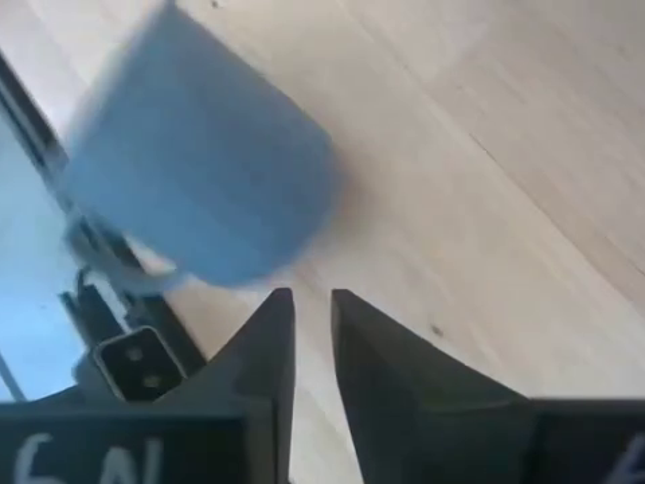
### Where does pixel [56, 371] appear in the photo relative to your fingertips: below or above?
Below

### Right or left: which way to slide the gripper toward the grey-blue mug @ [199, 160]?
Left

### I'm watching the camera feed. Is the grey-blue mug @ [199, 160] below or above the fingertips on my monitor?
Above

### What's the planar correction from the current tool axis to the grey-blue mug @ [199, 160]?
3.5 centimeters left; 3.0 centimeters up

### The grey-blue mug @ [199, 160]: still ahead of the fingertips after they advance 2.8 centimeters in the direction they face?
Yes

